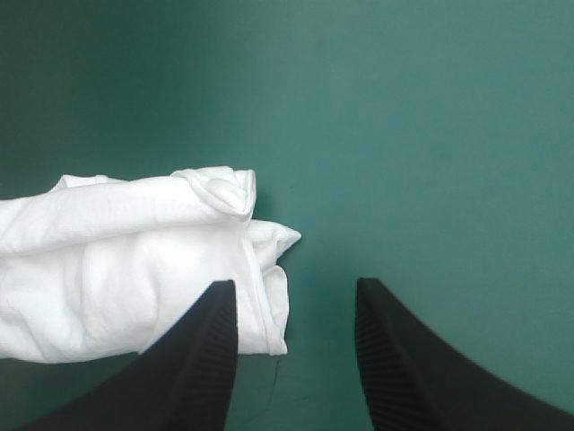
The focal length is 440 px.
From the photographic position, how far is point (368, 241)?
304 mm

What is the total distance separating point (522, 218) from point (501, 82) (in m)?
0.097

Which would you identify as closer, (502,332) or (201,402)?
(201,402)

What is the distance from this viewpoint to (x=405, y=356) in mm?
80

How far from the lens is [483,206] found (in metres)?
0.301

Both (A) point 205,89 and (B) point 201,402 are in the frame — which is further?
(A) point 205,89

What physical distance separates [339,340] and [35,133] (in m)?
0.271

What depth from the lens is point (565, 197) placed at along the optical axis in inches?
11.71

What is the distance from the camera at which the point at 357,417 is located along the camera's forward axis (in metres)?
0.287

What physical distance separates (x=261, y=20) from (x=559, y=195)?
0.800ft

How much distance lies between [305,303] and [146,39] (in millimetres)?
232

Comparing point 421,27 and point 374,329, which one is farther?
point 421,27

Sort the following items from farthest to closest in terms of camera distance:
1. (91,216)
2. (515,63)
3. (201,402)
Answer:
(515,63), (91,216), (201,402)

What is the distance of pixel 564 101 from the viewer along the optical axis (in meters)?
0.309

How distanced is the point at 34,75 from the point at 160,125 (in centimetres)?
10.8

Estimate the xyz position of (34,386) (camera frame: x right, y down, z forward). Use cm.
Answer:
(-17.3, 13.2, 30.7)

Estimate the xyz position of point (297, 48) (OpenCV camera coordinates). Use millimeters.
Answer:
(8, -110, 332)

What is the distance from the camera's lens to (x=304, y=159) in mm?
318

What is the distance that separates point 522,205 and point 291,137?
16.3cm

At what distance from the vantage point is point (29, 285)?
264mm

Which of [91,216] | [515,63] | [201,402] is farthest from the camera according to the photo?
[515,63]

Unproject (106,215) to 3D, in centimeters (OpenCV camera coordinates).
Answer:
(-10.3, 1.2, 25.5)

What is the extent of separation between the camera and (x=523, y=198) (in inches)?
11.80
